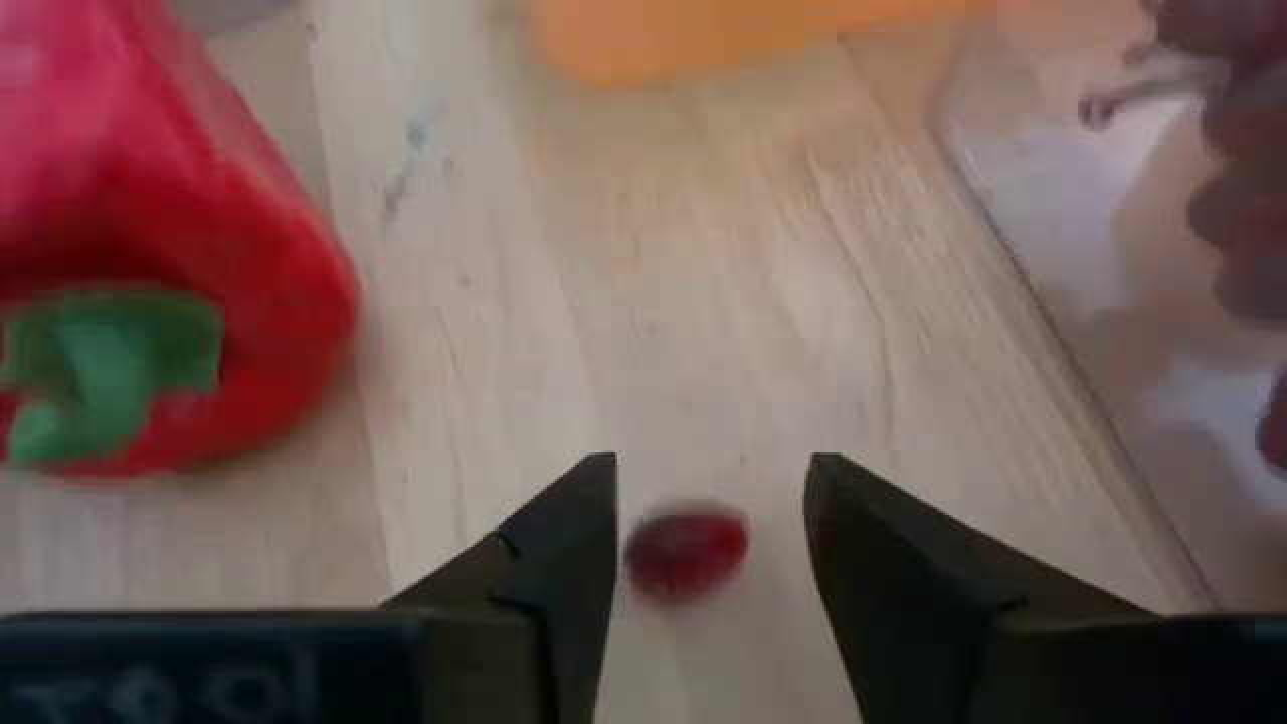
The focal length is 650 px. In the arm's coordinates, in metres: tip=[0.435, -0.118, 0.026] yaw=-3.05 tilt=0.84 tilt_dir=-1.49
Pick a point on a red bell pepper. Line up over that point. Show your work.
Red bell pepper: at (139, 242)
Spot straight below the gripper: (703, 504)
Gap right in the picture ≈ -0.078 m
Gap up in the picture ≈ 0.020 m
Picture right, in the arm's axes = (cos(yaw), sin(yaw)) = (cos(-3.05), sin(-3.05)) = (-0.996, -0.091)
Picture up, in the arm's axes = (-sin(yaw), cos(yaw)) = (0.091, -0.996)
Move = gap right × picture right + gap up × picture up = -0.078 × (-0.996, -0.091) + 0.020 × (0.091, -0.996) = (0.080, -0.013) m
Goal = tip + move = (0.435, -0.118) + (0.080, -0.013) = (0.515, -0.131) m
Length of the move = √(0.080² + (-0.013)²) = 0.081 m
Lined up before the move (within 0.02 m)? 0.081 ≥ 0.02, so no
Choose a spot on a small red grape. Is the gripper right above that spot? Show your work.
Small red grape: at (686, 550)
Spot straight below the gripper: (703, 504)
Gap right in the picture ≈ -0.003 m
Gap up in the picture ≈ -0.009 m
Picture right, in the arm's axes = (cos(yaw), sin(yaw)) = (cos(-3.05), sin(-3.05)) = (-0.996, -0.091)
Picture up, in the arm's axes = (-sin(yaw), cos(yaw)) = (0.091, -0.996)
Move = gap right × picture right + gap up × picture up = -0.003 × (-0.996, -0.091) + (-0.009) × (0.091, -0.996) = (0.002, 0.009) m
Goal = tip + move = (0.435, -0.118) + (0.002, 0.009) = (0.437, -0.109) m
Length of the move = √(0.002² + 0.009²) = 0.009 m
Lined up (within 0.02 m)? 0.009 < 0.02, so yes
